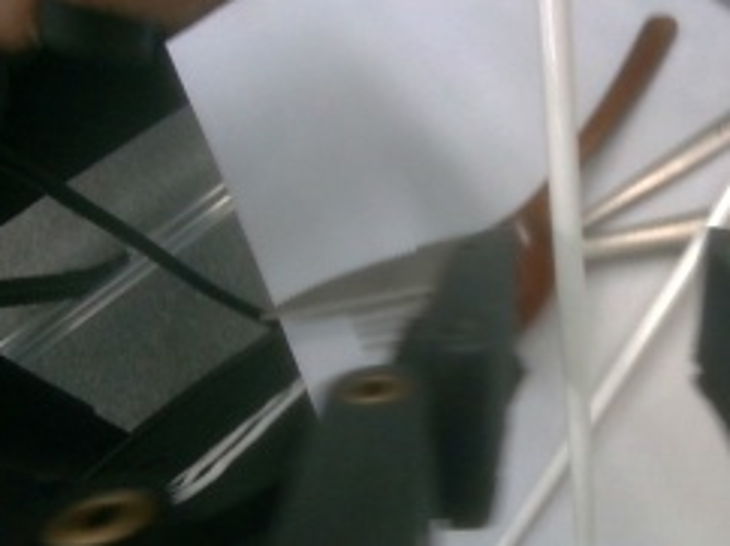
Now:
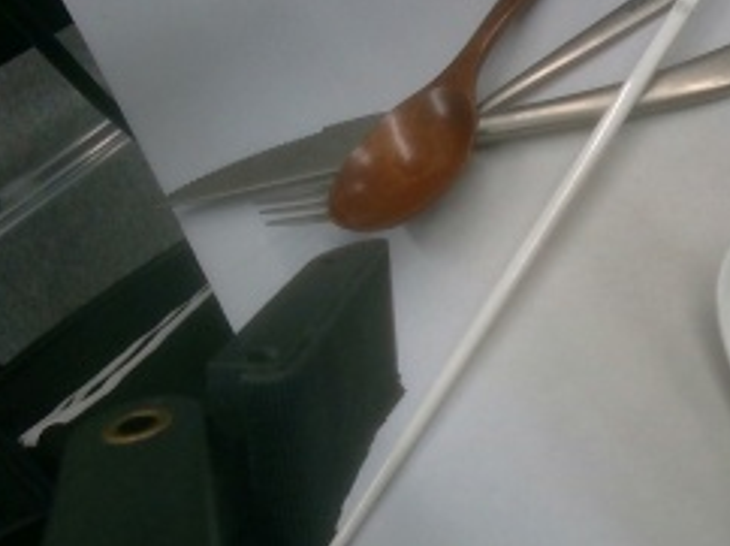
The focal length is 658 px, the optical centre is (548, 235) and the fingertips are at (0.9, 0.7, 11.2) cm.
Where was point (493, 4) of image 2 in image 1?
[579, 125]
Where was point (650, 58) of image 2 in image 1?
out of view
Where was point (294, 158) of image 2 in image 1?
[388, 275]
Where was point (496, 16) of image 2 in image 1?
[582, 137]
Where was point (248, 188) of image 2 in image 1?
[347, 302]
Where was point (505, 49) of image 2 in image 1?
[590, 171]
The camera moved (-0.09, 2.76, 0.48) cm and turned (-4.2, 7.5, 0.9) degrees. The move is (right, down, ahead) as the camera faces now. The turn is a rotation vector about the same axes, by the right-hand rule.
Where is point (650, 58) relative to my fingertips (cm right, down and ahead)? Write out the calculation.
Same point in image 1: out of view, so can't triangulate
Depth by eye ≈ 23.7 cm
Right of the camera = (x - centre x) × depth / focal length = (650 - 548) × 23.7 / 658 = 3.7 cm
Down from the camera = (y - centre y) × depth / focal length = (58 - 235) × 23.7 / 658 = -6.4 cm
From the fingertips = (right, down, depth) - fingertips = (3.7, -6.4, 23.7) - (0.9, 0.7, 11.2) = (2.8, -7.1, 12.5) cm
Between the fingers? no
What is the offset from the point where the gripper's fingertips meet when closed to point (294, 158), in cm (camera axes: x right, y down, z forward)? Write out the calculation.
Same point in image 1: (388, 275)
Lens distortion: small
Without the rotation = (388, 275) rotated by (4.2, -7.5, -0.9) degrees = (294, 231)
Shift in y = 231 - 158 = 73 px
Pixels from centre = 231 - 235 = -4 px
Depth = (focal length × move down - pixels from centre × move ahead) / shift = (658 × 2.76 - (-4) × 0.48) / 73 = (1816.08 - (-1.92)) / 73 = 1818 / 73 = 24.9 cm
Right of the camera = (x - centre x) × depth / focal length = (294 - 548) × 24.9 / 658 = -9.6 cm
Down from the camera = (y - centre y) × depth / focal length = (158 - 235) × 24.9 / 658 = -2.9 cm
From the fingertips = (right, down, depth) - fingertips = (-9.6, -2.9, 24.9) - (0.9, 0.7, 11.2) = (-10.5, -3.6, 13.7) cm
Between the fingers? no
